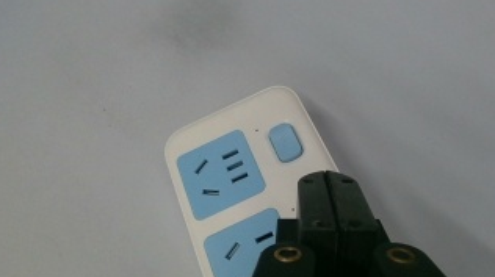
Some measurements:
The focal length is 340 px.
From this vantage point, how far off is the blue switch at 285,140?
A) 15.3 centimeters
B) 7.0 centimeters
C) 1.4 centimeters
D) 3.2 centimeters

A

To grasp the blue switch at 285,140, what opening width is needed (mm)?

13 millimeters.

